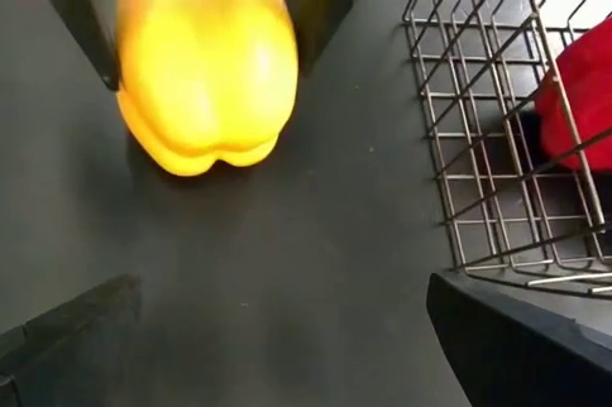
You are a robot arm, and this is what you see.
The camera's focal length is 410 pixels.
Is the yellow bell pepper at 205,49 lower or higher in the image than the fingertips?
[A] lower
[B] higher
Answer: B
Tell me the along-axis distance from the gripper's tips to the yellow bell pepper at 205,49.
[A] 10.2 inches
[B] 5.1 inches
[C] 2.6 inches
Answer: C
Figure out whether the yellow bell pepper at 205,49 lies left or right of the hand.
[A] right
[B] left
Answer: B
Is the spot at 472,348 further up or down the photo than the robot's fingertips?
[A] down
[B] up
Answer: A
